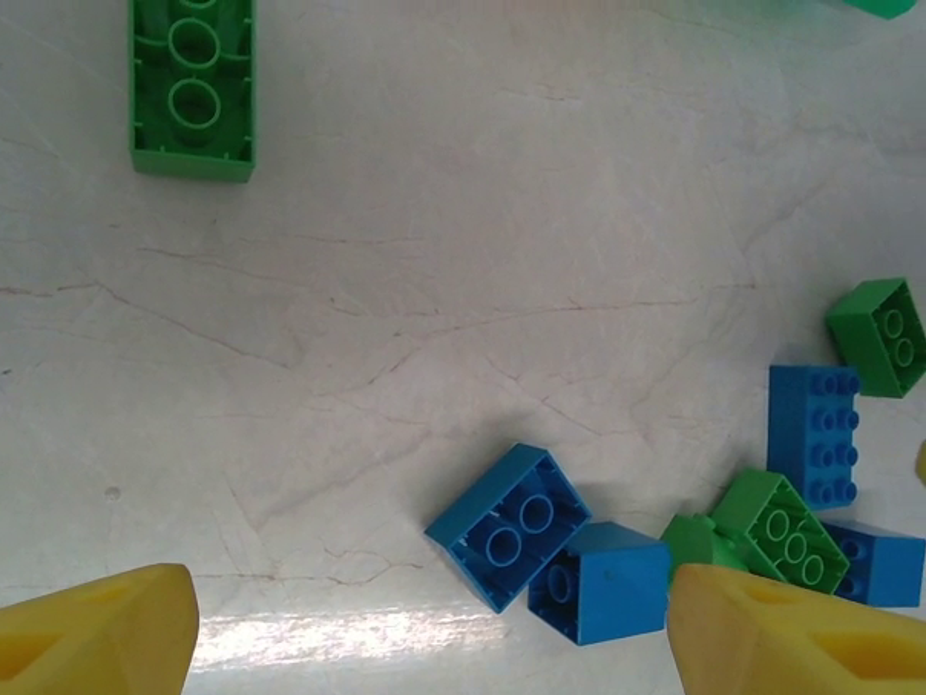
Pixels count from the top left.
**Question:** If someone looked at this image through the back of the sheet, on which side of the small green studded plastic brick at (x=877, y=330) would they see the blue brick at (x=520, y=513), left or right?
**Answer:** right

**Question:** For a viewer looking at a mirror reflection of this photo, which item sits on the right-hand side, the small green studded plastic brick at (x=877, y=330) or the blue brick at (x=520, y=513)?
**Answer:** the blue brick

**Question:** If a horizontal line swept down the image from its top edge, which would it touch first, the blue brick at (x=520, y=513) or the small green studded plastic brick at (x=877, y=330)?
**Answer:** the small green studded plastic brick

